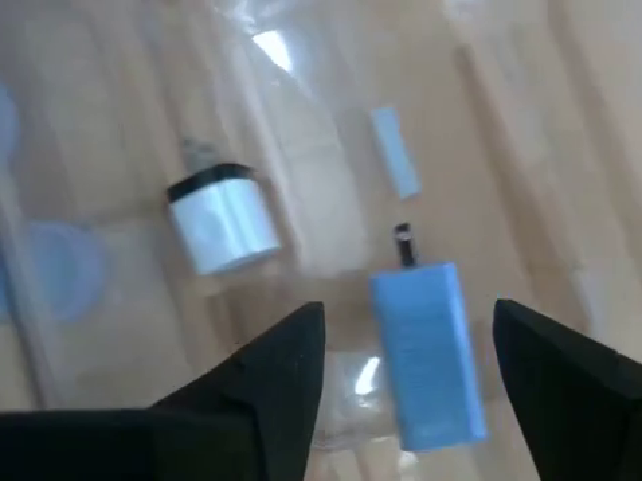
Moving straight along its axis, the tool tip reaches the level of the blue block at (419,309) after 2.1 centimetres.
